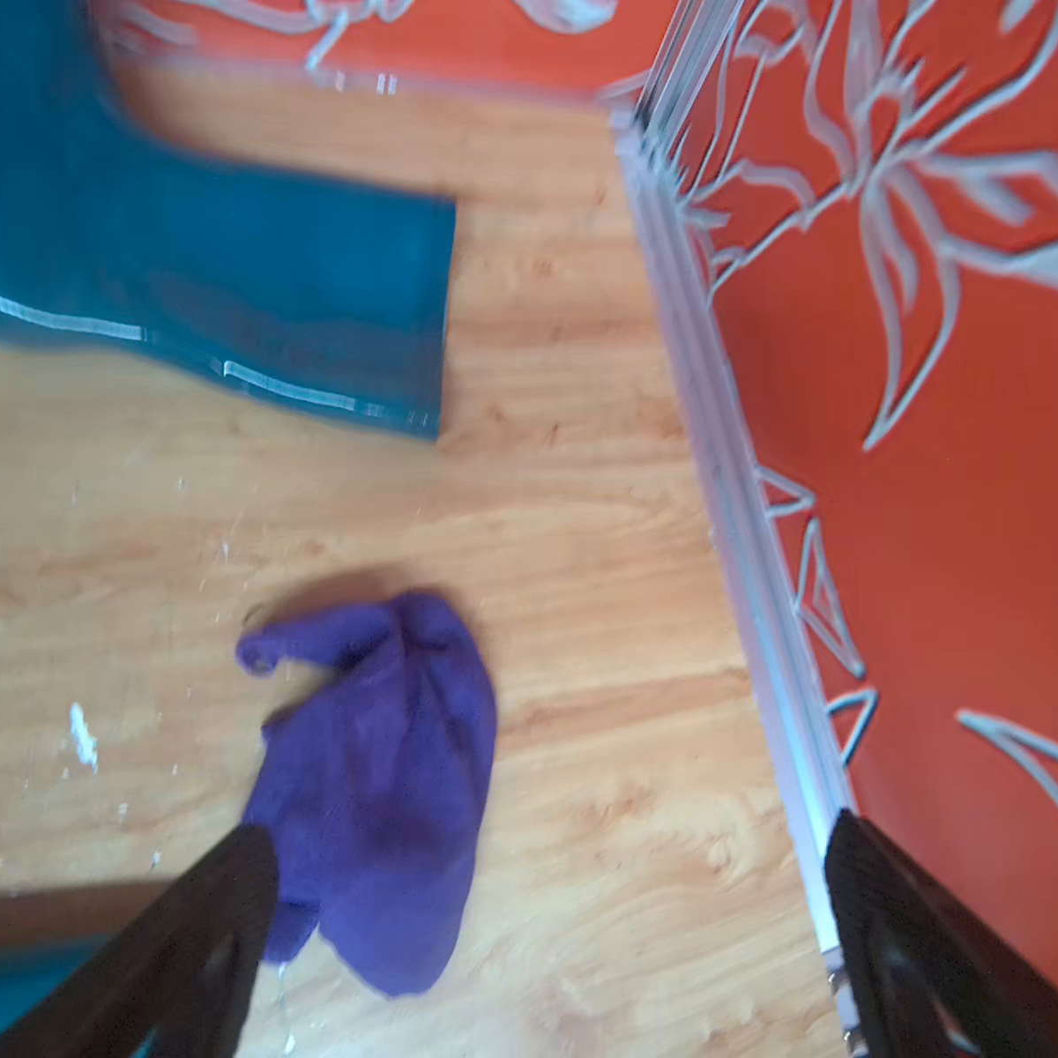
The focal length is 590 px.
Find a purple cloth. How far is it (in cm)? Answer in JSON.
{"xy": [369, 795], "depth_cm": 29.1}
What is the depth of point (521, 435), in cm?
40.1
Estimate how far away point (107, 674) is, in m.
0.299
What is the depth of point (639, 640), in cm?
38.2
